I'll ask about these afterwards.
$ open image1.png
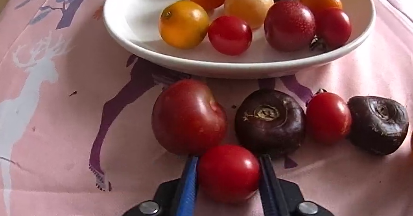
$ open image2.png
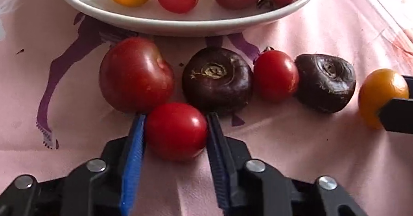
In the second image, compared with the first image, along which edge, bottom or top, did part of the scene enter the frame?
bottom
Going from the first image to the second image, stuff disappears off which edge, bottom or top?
top
